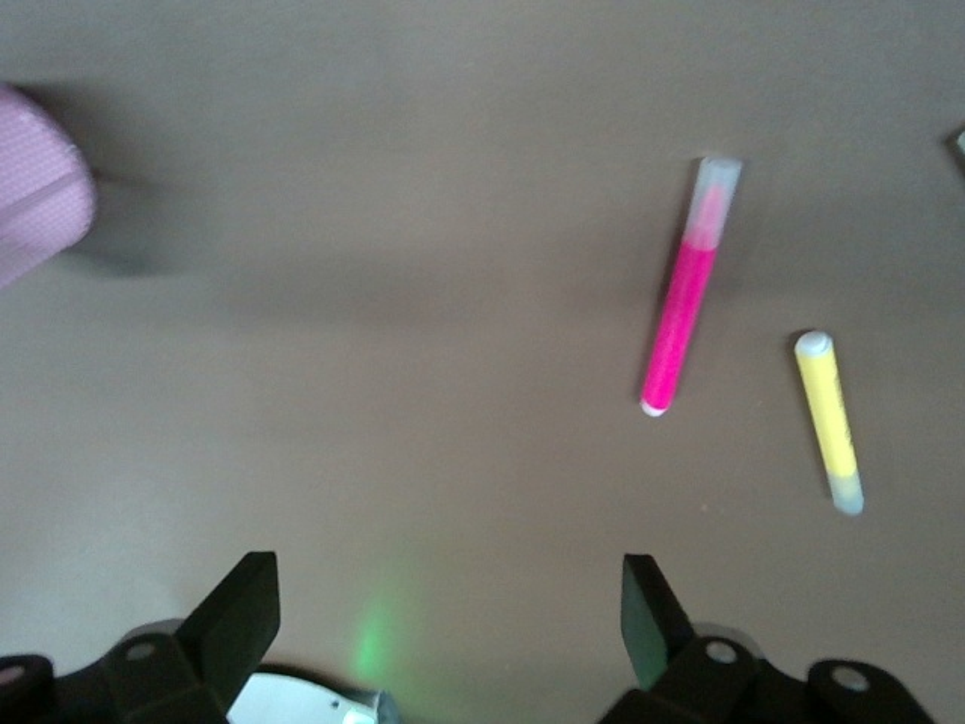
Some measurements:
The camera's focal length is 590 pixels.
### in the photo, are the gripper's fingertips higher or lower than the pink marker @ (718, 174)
Lower.

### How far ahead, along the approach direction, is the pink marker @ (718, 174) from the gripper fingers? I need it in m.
0.086 metres.

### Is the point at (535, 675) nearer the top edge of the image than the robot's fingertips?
No.

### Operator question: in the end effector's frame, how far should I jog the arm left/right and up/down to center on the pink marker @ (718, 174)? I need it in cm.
Right 10.5 centimetres, then up 13.5 centimetres.

